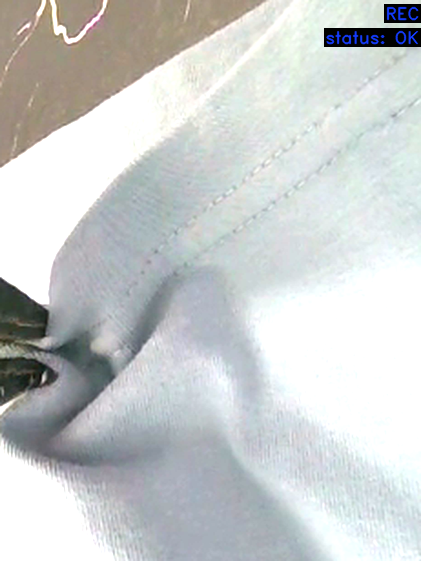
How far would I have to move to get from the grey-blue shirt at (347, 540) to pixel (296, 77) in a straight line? approximately 8.0 cm
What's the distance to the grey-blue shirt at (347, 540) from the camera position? approximately 12.4 cm
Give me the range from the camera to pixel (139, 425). approximately 14.3 cm
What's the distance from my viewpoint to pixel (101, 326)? approximately 15.0 cm
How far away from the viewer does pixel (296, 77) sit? approximately 12.7 cm
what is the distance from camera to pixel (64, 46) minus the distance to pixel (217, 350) approximately 3.8 cm
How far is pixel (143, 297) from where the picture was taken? approximately 14.8 cm
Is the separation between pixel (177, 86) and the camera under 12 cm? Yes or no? no
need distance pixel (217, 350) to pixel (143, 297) approximately 2.0 cm
